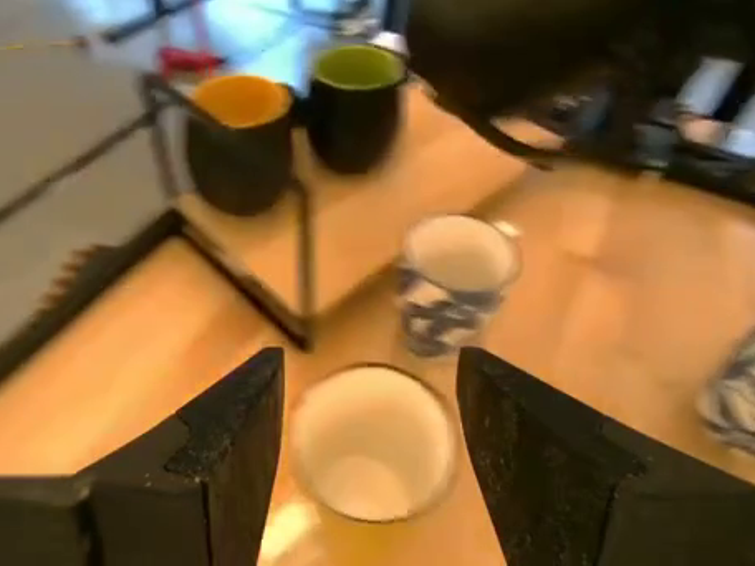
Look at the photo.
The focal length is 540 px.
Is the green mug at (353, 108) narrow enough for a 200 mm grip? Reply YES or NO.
YES
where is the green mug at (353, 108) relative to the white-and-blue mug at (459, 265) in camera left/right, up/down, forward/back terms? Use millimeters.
78 mm to the left / 148 mm up / 79 mm forward
